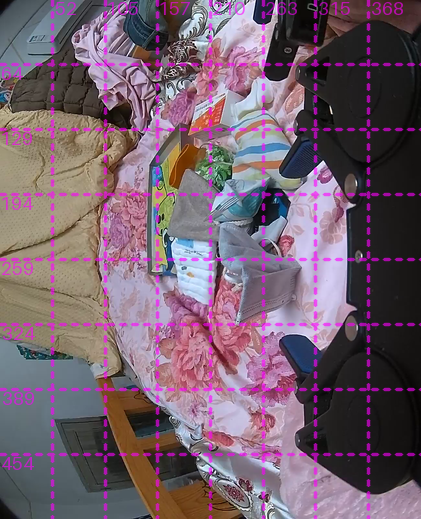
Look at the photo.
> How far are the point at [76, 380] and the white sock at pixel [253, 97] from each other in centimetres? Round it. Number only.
167
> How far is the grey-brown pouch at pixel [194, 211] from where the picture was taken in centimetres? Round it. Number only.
37
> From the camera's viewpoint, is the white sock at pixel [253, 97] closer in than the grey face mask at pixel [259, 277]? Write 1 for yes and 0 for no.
0
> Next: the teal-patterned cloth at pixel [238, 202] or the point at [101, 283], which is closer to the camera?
teal-patterned cloth at pixel [238, 202]
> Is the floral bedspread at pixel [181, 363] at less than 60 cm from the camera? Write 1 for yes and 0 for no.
1
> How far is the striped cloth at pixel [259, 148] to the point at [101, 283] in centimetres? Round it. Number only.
84
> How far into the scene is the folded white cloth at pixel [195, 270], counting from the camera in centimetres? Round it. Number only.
40
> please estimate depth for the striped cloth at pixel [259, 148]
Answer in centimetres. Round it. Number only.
29
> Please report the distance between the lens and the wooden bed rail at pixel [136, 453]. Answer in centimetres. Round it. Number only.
40
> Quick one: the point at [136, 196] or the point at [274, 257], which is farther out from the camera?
point at [136, 196]
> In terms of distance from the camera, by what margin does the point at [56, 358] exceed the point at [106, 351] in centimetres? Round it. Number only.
31
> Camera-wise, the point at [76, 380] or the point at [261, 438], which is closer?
point at [261, 438]
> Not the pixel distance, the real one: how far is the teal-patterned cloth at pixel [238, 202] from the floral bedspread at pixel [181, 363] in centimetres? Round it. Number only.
31
